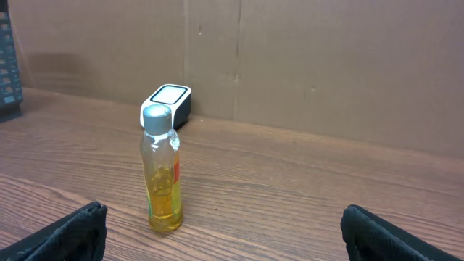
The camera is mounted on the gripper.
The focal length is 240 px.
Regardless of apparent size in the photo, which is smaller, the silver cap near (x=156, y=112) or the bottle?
silver cap
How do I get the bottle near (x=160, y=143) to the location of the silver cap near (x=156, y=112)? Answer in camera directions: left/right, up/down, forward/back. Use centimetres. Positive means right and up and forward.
[-0.1, 3.4, -0.9]
